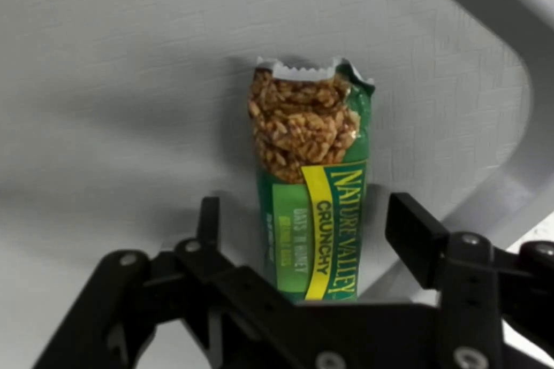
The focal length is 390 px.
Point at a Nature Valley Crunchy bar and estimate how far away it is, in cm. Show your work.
Location: (309, 103)
Edges: (258, 174), (365, 183)
Span in pixels = √((365 - 258)² + (183 - 174)²) = 107 px
True span ≈ 4.0 cm
Distance = focal length · true span / span in pixels = 390 · 4.0 / 107 = 14.6 cm
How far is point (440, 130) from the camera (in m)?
0.159
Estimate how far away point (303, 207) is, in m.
0.149
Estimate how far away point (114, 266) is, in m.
0.109
